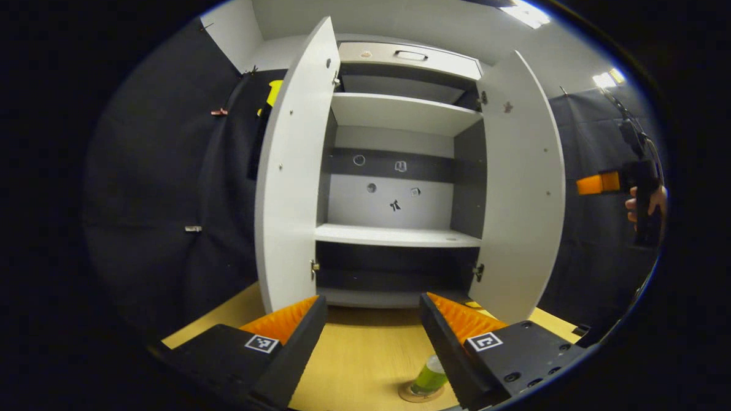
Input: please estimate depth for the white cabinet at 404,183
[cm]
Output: 76.6 centimetres
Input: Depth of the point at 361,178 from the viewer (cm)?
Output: 76.6 centimetres
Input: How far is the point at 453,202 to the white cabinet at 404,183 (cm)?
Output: 22.5 centimetres
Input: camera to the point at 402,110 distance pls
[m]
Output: 0.572 metres
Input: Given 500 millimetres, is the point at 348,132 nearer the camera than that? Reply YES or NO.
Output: NO
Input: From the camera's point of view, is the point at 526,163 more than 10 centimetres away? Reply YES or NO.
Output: YES
